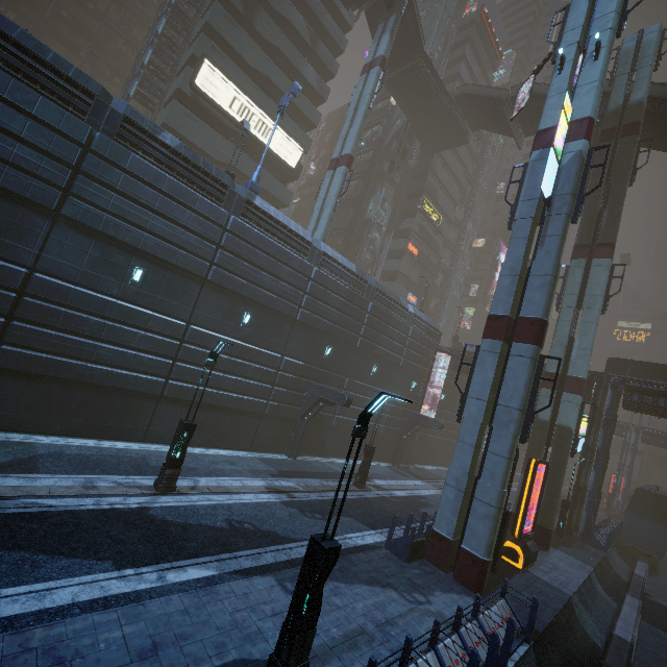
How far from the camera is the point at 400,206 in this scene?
45438mm

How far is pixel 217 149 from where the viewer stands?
27.5 meters

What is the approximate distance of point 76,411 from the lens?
13.8m

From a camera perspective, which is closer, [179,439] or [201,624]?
[201,624]

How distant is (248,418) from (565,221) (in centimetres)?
1815

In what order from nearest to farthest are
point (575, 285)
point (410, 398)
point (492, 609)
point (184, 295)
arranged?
point (492, 609), point (184, 295), point (575, 285), point (410, 398)

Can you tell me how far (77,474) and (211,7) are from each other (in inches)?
1331

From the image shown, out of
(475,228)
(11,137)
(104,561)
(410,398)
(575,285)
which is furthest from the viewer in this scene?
(475,228)

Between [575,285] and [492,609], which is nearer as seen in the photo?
[492,609]

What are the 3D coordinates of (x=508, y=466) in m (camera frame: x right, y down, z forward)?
(6.39, 4.86, 12.20)

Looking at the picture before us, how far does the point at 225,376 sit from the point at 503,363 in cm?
1355

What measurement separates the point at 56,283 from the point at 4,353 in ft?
9.85

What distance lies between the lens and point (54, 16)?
39.8 meters

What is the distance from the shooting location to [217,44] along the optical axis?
2752cm

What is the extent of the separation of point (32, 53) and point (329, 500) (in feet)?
69.7

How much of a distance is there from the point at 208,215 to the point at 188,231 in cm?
131

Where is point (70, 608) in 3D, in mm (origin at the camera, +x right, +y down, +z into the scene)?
(-4969, 5185, 6297)

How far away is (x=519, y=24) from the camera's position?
72062 millimetres

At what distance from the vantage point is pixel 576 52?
1552cm

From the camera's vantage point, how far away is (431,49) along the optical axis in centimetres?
4409

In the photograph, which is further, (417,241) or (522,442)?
(417,241)

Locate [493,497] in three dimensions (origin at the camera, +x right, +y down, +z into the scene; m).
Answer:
(5.78, 5.93, 12.05)

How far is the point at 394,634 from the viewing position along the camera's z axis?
27.5 feet
